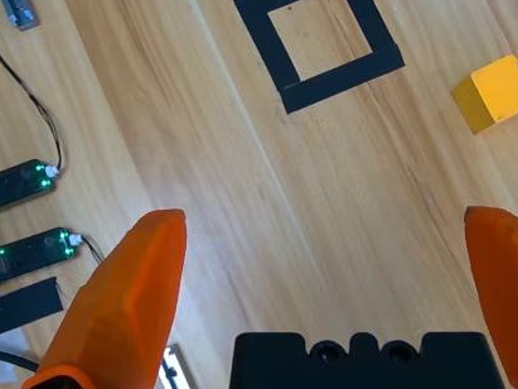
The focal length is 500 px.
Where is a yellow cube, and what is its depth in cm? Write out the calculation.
Pixel: (497, 91)
Edges: (481, 68), (506, 118)
Span in pixels = sqrt((506 - 481)**2 + (118 - 68)**2) = 56 px
Real span ~ 4.0 cm
Depth = focal length * real span / span in pixels = 500 * 4.0 / 56 = 35.7 cm
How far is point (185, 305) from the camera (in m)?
0.355
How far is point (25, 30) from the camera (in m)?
0.368
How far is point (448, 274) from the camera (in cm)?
37.4
